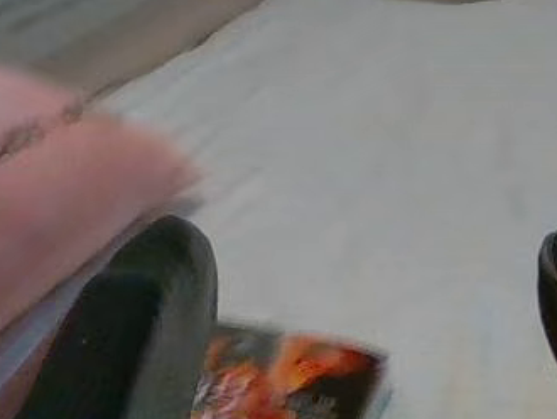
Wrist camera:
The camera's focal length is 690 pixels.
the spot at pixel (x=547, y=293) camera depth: 0.101 meters
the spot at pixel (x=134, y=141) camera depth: 0.471 meters
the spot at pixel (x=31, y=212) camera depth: 0.388 meters
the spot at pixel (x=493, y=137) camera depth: 0.542 meters
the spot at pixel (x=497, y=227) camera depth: 0.428 meters
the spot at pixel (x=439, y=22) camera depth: 0.829 meters
